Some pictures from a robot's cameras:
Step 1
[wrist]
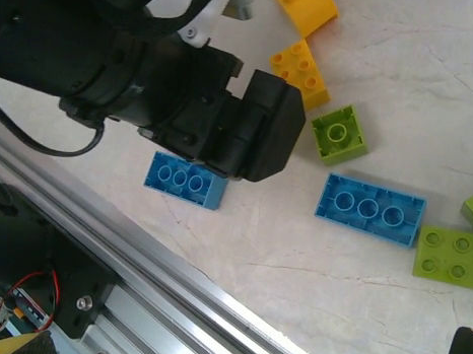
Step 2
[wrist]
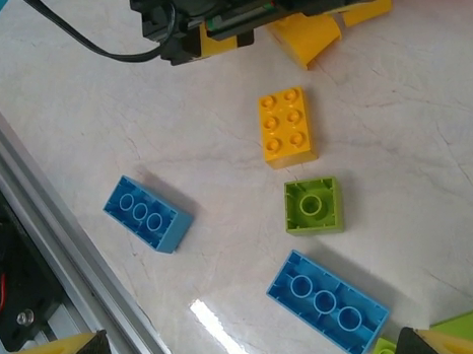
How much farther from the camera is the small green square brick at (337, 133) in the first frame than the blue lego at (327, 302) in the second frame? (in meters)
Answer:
0.054m
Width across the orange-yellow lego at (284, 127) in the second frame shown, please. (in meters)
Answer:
0.033m
